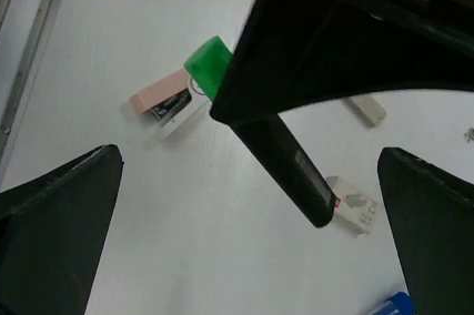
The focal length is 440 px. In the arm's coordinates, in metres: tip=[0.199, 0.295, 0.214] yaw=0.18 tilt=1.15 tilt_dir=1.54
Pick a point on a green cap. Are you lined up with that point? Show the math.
Green cap: at (208, 63)
Going straight down, the gripper lands at: (140, 183)
Gap right in the image ≈ -0.005 m (measured parallel to the ground, though from here the point appears right of the landing spot)
Gap up in the image ≈ 0.042 m
Image right, in the arm's axes = (cos(yaw), sin(yaw)) = (cos(0.18), sin(0.18)) = (0.984, 0.179)
Image up, in the arm's axes = (-sin(yaw), cos(yaw)) = (-0.179, 0.984)
Move = gap right × image right + gap up × image up = -0.005 × (0.984, 0.179) + 0.042 × (-0.179, 0.984) = (-0.012, 0.040) m
New position = tip + move = (0.199, 0.295) + (-0.012, 0.040) = (0.187, 0.335) m
Length of the move = √((-0.012)² + 0.040²) = 0.042 m
Lined up (within 0.02 m)? 0.042 ≥ 0.02, so no
